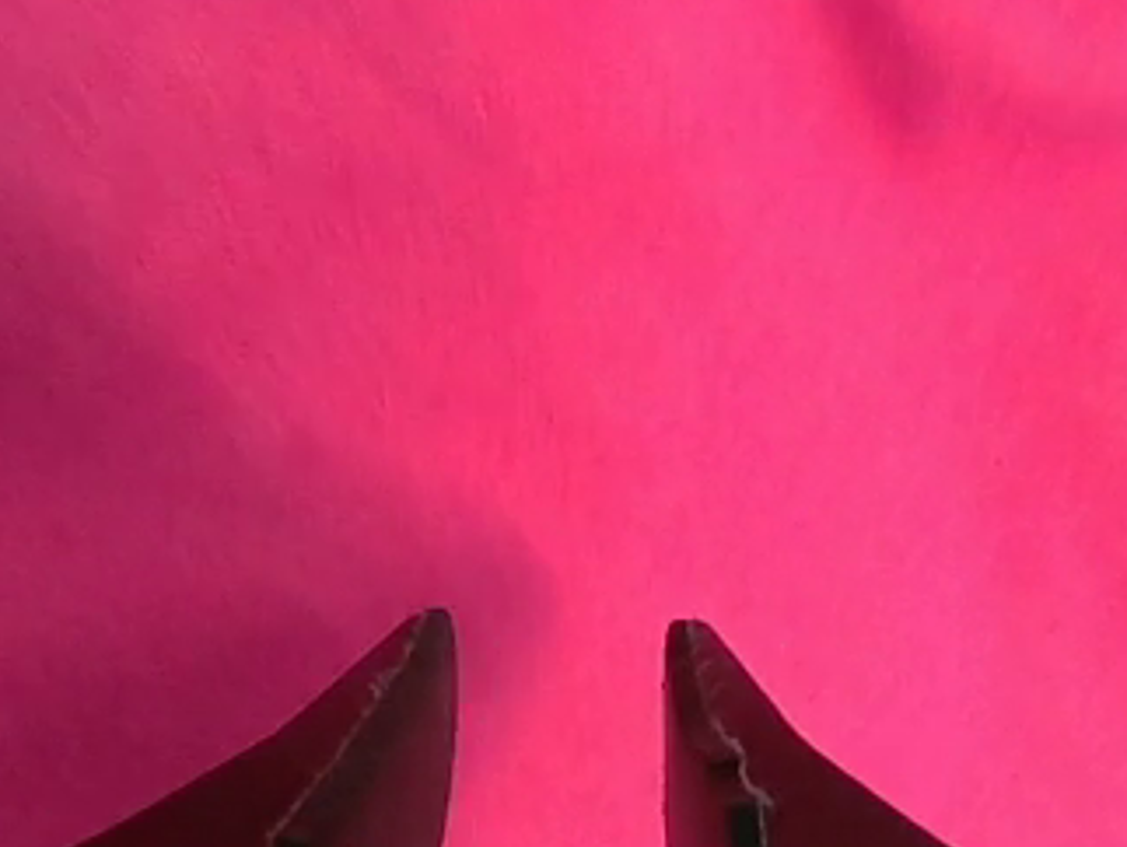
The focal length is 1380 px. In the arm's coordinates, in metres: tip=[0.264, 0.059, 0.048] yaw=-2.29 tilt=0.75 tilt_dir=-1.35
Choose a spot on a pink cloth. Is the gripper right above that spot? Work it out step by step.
Pink cloth: at (187, 162)
Spot straight below the gripper: (500, 608)
Offset right in the image ≈ -0.032 m
Offset up in the image ≈ 0.052 m
Image right, in the arm's axes = (cos(yaw), sin(yaw)) = (cos(-2.29), sin(-2.29)) = (-0.659, -0.752)
Image up, in the arm's axes = (-sin(yaw), cos(yaw)) = (0.752, -0.659)
Move = offset right · image right + offset up · image up = -0.032 · (-0.659, -0.752) + 0.052 · (0.752, -0.659) = (0.060, -0.010) m
Target = tip + move = (0.264, 0.059) + (0.060, -0.010) = (0.324, 0.049) m
Distance to move = √(0.060² + (-0.010)²) = 0.061 m
Lined up (within 0.02 m)? 0.061 ≥ 0.02, so no
